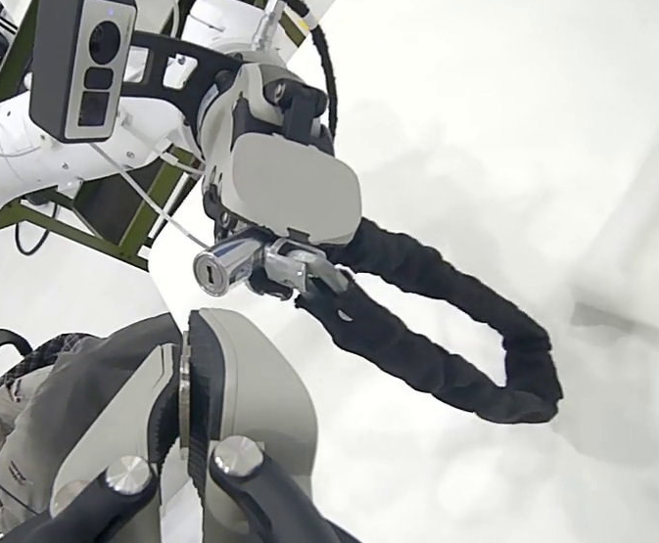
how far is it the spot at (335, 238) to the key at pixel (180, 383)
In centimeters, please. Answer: 10.9 centimeters
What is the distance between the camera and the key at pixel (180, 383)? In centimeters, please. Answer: 10.4 centimeters
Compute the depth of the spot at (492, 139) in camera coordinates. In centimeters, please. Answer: 51.2 centimeters
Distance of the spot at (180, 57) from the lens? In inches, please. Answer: 11.0 inches
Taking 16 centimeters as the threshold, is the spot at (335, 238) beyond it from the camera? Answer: Yep
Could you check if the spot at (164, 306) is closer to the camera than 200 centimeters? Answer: Yep
